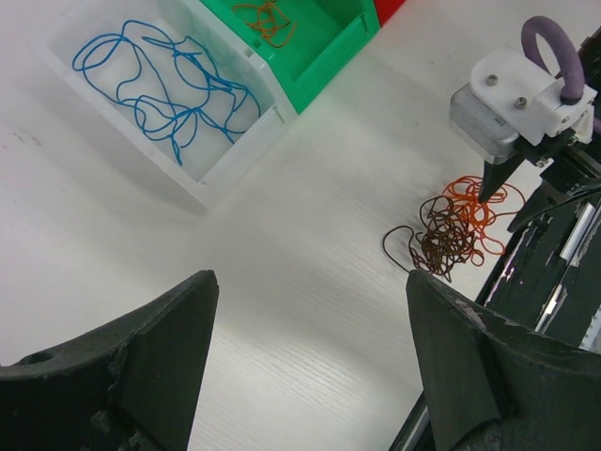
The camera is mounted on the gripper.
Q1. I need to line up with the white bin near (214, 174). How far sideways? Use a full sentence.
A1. To be in line with the white bin near (214, 174), the fingertips should slide 85 millimeters left.

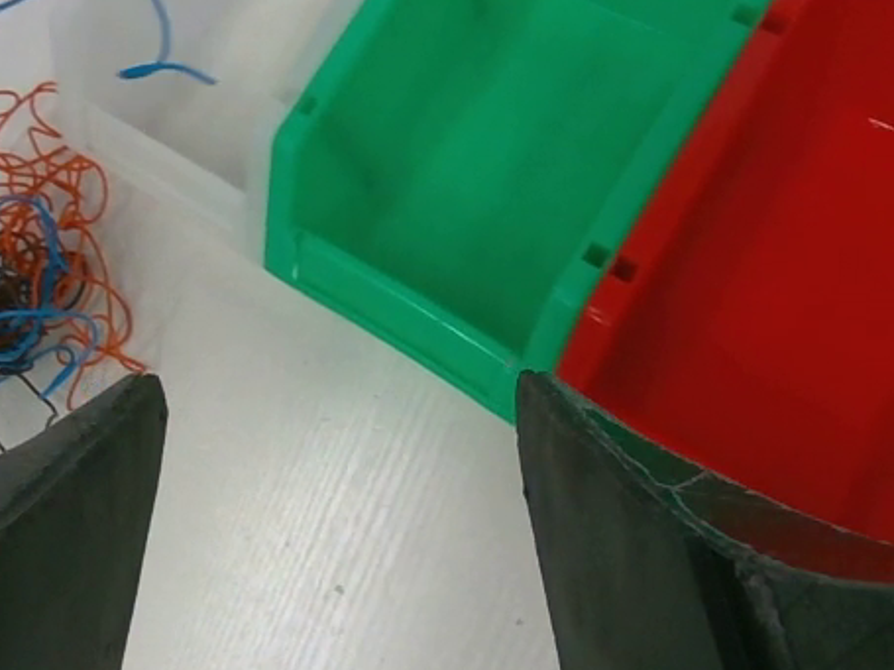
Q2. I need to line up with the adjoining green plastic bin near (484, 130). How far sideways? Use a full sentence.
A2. To be in line with the adjoining green plastic bin near (484, 130), the fingertips should slide 61 millimeters right.

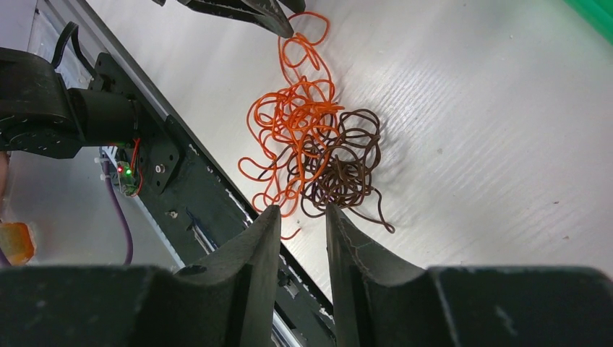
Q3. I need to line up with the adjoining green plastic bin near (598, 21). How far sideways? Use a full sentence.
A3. To be in line with the adjoining green plastic bin near (598, 21), the fingertips should slide 136 millimeters right.

